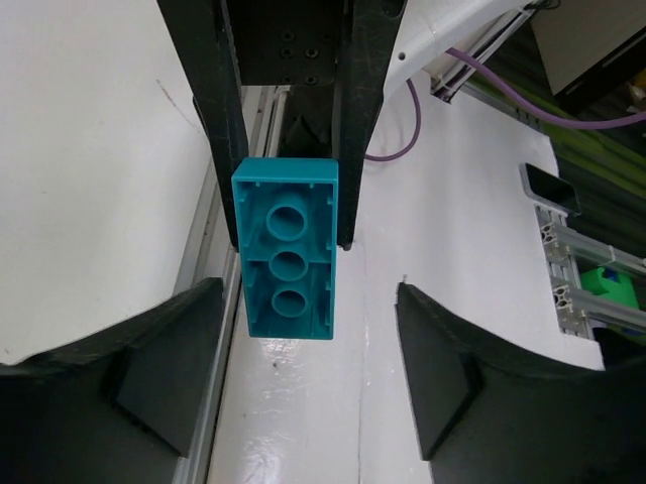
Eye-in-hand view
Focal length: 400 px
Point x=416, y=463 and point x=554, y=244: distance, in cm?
The real-world distance between point x=416, y=463 and point x=554, y=244 is approximately 46.9 centimetres.
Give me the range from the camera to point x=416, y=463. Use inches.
The z-distance from the camera to point x=416, y=463 is 16.8 inches.
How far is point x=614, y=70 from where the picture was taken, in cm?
Point x=614, y=70 is at a depth of 279.3 centimetres.
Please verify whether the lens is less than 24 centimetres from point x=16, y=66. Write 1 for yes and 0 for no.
0
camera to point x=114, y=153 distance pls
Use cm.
From where the picture was taken, point x=114, y=153 is about 41.4 centimetres away.
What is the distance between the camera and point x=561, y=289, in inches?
Looking through the camera, point x=561, y=289 is about 25.6 inches away.
